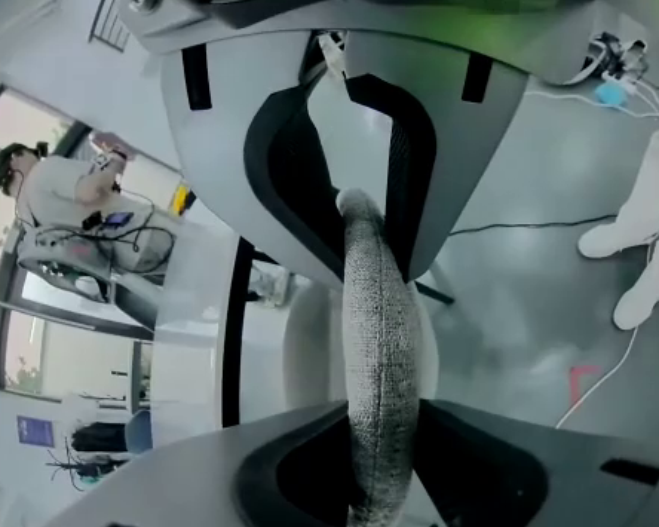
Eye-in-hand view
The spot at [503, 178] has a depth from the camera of 74.7cm.
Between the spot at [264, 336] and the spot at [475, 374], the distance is 134.4cm.
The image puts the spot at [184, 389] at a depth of 34.1cm.
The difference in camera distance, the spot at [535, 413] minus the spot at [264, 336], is -111.9cm.
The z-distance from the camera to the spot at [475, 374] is 60.4cm.
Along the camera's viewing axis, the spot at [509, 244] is 66.2cm out.
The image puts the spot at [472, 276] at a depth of 72.7cm.
